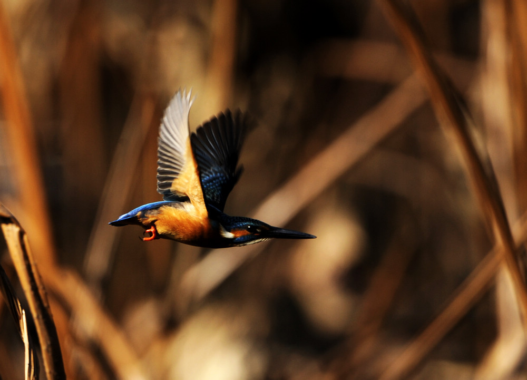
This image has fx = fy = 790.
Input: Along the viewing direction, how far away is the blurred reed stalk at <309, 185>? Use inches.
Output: 32 inches.
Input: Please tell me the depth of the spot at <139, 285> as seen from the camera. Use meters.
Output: 1.06 meters.
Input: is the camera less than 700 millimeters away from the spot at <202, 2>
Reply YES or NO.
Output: NO.
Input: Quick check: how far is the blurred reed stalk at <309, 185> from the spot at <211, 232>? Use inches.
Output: 23 inches.
